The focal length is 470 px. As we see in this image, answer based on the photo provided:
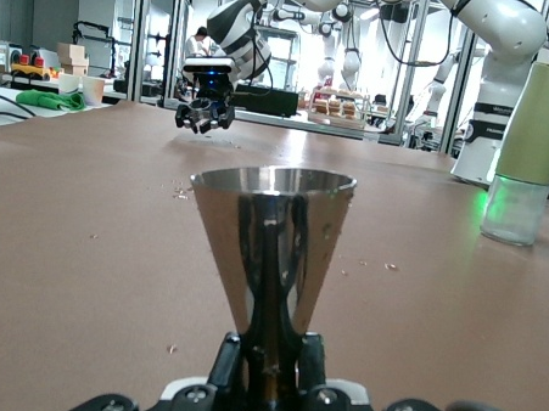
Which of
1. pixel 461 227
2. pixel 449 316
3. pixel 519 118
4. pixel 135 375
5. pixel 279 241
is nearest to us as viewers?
pixel 279 241

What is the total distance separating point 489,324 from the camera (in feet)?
1.148

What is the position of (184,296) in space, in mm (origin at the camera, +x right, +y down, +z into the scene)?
(-61, 62, 327)

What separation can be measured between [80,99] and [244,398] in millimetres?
1413

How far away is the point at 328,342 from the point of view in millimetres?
293

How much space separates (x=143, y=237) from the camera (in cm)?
42.4

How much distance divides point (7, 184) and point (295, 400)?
487mm

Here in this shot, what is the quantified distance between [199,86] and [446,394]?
3.055ft

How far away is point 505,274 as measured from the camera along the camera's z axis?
0.473 metres

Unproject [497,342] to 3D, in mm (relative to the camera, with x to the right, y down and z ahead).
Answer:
(156, 96, 322)

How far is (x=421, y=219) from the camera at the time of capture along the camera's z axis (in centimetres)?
65.4

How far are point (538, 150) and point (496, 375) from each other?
388 millimetres

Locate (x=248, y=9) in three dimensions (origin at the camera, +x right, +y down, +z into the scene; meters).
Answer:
(-0.058, -0.457, 1.090)

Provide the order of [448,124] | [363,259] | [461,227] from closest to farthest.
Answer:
[363,259], [461,227], [448,124]

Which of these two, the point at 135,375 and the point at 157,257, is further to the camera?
the point at 157,257

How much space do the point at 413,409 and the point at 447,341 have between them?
0.227 meters

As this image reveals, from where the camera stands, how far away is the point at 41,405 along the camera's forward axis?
208mm

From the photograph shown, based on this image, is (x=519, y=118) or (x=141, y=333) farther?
(x=519, y=118)

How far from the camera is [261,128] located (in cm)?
157.4

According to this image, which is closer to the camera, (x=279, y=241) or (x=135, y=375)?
(x=279, y=241)

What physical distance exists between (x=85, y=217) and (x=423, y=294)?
314mm

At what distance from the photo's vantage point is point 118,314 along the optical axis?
0.290 meters

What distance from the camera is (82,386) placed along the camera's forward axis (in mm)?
223
